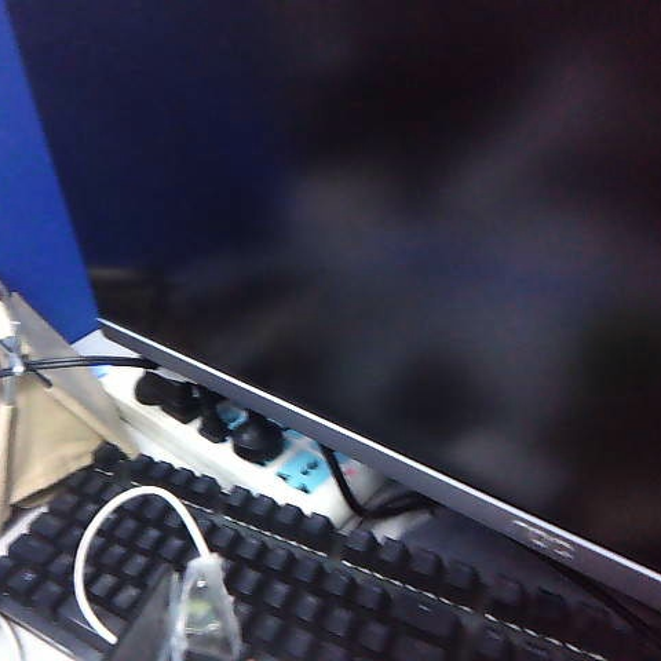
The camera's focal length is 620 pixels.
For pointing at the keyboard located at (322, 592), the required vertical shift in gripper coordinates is down.
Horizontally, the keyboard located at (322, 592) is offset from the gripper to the right.
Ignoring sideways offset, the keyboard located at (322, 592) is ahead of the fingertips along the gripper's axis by 15.8 centimetres.
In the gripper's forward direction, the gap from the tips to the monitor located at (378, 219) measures 15.3 centimetres.
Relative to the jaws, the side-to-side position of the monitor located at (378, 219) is 5.7 centimetres right.
